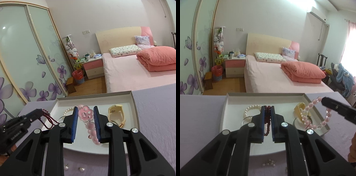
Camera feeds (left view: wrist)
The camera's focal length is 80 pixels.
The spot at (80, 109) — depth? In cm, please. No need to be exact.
Depth: 12 cm.

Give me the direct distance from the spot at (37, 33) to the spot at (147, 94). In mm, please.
Roughly 1710 mm in a straight line.

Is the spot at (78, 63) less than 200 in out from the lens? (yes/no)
Yes

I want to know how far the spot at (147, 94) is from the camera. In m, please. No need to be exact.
Roughly 0.26 m from the viewpoint.

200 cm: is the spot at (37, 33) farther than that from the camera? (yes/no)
No

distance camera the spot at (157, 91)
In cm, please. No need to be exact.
I'd estimate 25 cm.

